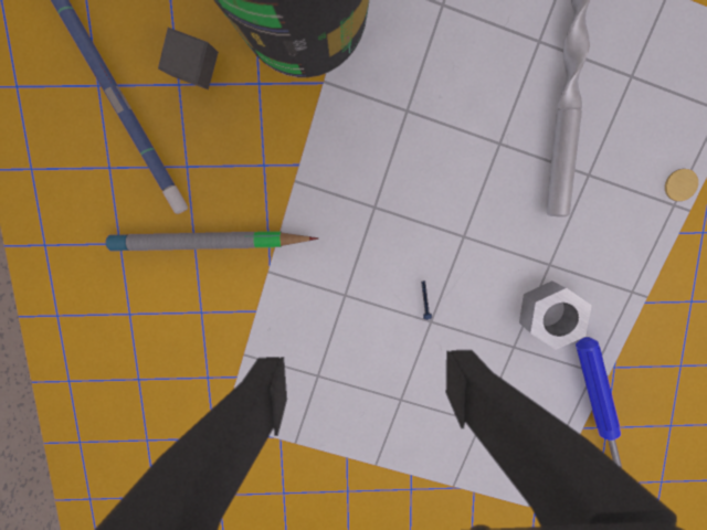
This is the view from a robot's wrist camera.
How far is the cube at pixel <188, 59> from where the picture was taken in centimeters?
=> 20.4
Tell me how much more distant pixel <56, 495> is than the pen at pixel <203, 241>. (in centimeters)
=> 4.4
What's the 3D distance the nut at pixel <565, 325> to the bolt at pixel <425, 301> in centimeters?
=> 8.4
So how far away from us is the screwdriver at pixel <599, 392> in this picture in centimeters?
=> 25.6
If I'm looking through this camera, how far away is the nut at pixel <565, 325> in centimeters?
=> 25.1
